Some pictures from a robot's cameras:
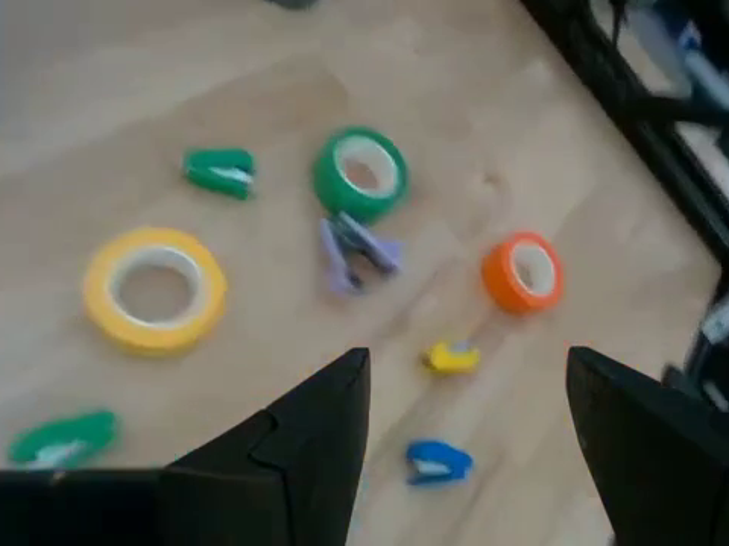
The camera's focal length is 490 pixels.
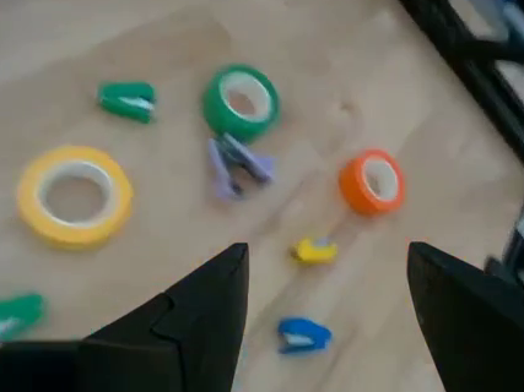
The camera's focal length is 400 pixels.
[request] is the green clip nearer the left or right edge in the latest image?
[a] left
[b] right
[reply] [a] left
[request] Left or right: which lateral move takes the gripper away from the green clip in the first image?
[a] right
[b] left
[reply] [a] right
